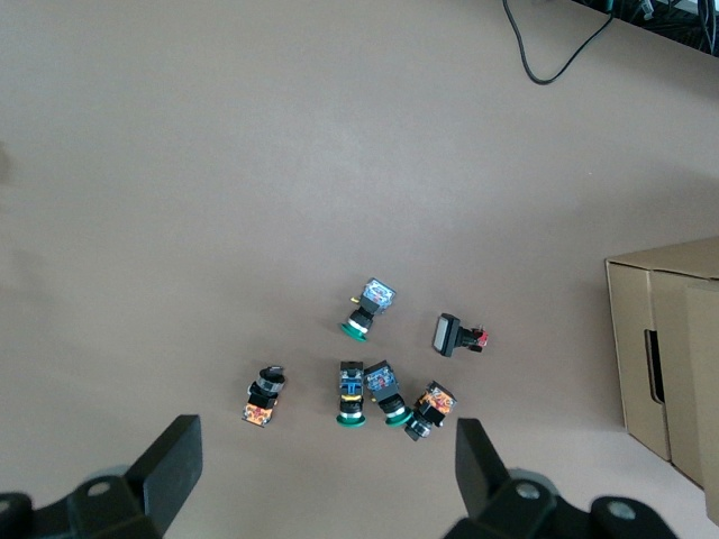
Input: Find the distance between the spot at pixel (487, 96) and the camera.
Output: About 54.3 centimetres from the camera.
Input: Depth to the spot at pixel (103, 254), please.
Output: Roughly 55.7 centimetres.
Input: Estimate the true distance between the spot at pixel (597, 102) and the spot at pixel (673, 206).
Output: They're about 16.8 centimetres apart.
